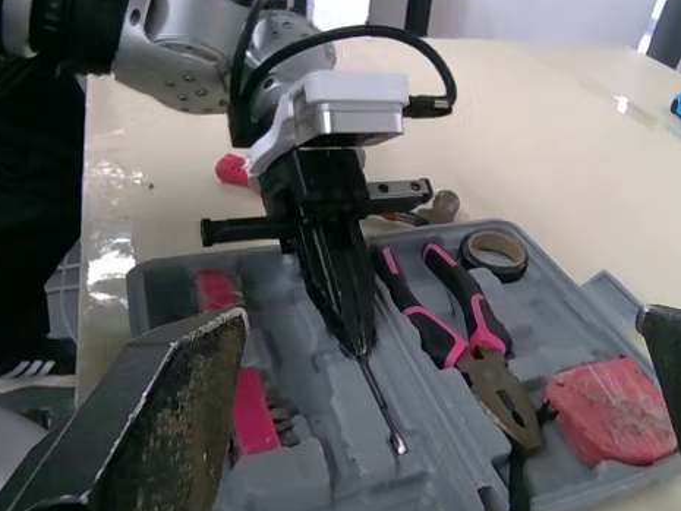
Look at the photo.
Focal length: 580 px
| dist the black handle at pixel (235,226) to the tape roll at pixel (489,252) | 15 cm. |
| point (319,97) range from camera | 24 cm. |
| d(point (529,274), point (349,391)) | 15 cm. |
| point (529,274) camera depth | 34 cm. |
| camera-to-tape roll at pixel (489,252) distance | 35 cm. |
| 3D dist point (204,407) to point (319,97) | 18 cm. |
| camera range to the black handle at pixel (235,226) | 30 cm. |
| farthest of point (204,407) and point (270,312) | Point (270,312). |
